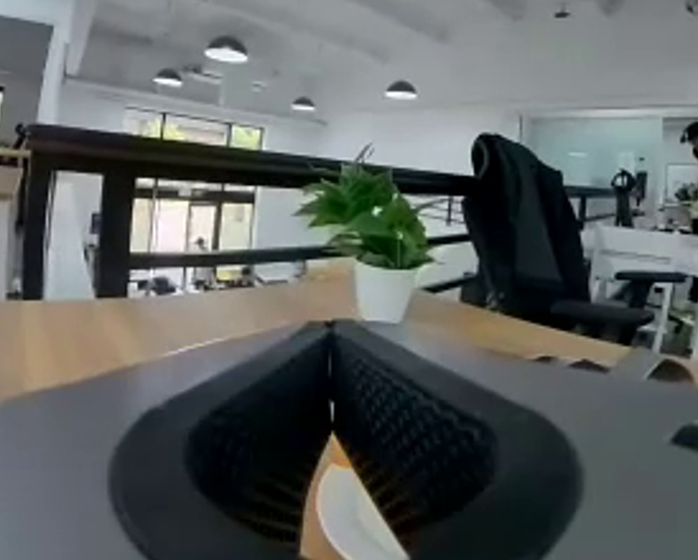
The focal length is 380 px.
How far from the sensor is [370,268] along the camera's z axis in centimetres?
62.9

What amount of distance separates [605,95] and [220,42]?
4.93m

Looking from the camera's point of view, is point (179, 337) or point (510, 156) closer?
point (179, 337)

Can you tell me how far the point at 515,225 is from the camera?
1.17 meters

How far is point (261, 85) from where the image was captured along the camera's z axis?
5461 millimetres

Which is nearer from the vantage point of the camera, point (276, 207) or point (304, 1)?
point (304, 1)

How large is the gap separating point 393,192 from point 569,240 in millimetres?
948

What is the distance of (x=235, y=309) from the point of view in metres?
0.64

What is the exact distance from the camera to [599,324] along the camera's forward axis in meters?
0.83

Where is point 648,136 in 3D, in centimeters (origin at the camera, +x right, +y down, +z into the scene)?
(401.0, -157.9, 415.2)

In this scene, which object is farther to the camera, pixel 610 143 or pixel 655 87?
pixel 610 143

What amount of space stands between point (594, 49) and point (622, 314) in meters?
5.23

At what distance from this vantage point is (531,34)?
4483mm

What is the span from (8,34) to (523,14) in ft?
23.16

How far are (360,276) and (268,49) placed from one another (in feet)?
19.90

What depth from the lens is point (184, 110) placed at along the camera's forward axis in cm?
538.5

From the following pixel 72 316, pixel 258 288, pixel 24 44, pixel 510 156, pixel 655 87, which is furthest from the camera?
pixel 655 87

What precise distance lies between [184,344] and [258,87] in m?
5.98

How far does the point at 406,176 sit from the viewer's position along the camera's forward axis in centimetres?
111.6

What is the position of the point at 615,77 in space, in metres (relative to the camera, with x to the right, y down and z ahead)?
(3.600, -2.368, 4.013)

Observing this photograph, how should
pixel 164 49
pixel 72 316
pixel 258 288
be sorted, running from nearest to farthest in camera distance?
pixel 72 316 → pixel 258 288 → pixel 164 49

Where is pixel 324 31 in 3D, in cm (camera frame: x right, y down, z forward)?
(-36.2, -386.1, 514.6)

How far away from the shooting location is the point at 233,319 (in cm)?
60.5
